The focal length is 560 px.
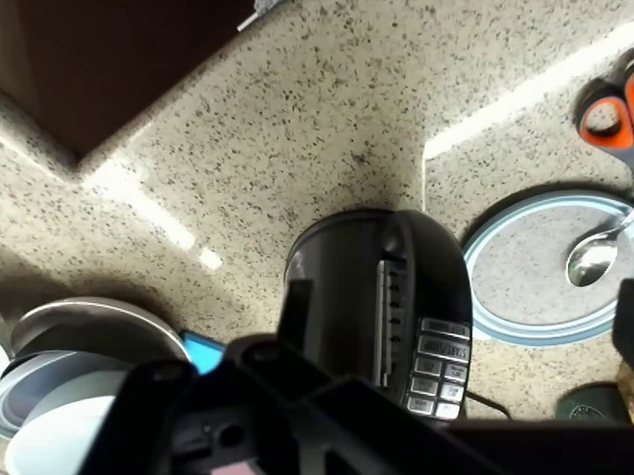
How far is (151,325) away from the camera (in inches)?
21.42

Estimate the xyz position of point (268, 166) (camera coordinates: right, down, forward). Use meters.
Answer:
(-0.039, -0.058, 0.455)

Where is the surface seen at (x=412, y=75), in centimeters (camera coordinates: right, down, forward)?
(6.9, -11.7, 39.8)

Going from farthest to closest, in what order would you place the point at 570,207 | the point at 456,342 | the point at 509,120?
the point at 570,207 > the point at 509,120 > the point at 456,342

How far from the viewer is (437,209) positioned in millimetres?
469

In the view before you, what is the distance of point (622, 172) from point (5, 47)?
0.53 meters

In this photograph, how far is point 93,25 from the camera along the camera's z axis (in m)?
0.55

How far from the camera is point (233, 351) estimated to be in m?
0.12

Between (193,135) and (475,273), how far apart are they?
0.908 ft

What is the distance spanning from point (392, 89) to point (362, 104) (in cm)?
2.5

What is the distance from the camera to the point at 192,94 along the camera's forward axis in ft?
1.39

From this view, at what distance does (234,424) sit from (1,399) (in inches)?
19.08

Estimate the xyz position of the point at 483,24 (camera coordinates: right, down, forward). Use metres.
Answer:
(0.113, -0.145, 0.371)

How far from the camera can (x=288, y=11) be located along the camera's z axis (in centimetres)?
38.0

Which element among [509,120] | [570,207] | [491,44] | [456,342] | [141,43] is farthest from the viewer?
[141,43]

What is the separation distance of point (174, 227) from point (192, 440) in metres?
0.41

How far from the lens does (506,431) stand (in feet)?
0.30

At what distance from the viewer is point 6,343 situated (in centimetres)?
53.8

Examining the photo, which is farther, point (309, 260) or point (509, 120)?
point (309, 260)

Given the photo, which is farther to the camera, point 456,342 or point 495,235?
point 495,235

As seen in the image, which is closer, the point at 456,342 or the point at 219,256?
the point at 456,342

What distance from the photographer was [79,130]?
46.9cm

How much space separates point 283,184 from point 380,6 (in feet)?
0.53
